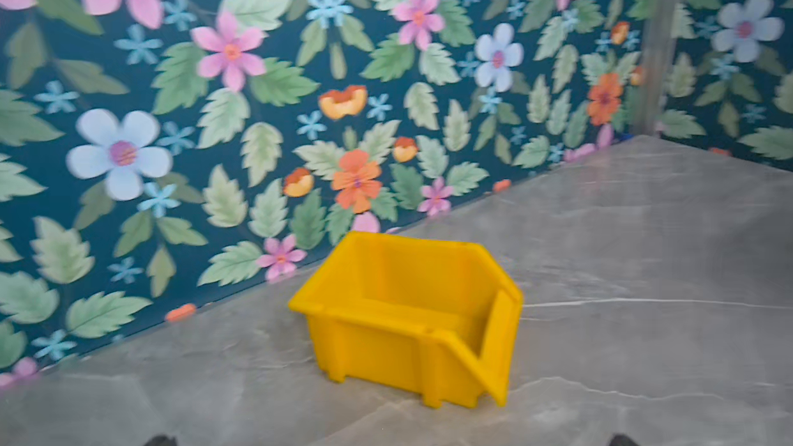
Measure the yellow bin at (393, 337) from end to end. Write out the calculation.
True size ≈ 19.5 cm
Edges: (292, 298), (515, 336)
Size in the image = √((515 − 292)² + (336 − 298)²) = 226 px
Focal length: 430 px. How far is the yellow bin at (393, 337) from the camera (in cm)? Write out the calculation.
Depth = focal length × true size ÷ size in the image = 430 × 19.5 ÷ 226 = 37.1 cm
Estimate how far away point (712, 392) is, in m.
0.344
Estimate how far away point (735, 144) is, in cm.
72.0
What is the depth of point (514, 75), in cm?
66.0
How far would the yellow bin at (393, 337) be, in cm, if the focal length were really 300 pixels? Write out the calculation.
Depth = focal length × true size ÷ size in the image = 300 × 19.5 ÷ 226 = 25.9 cm
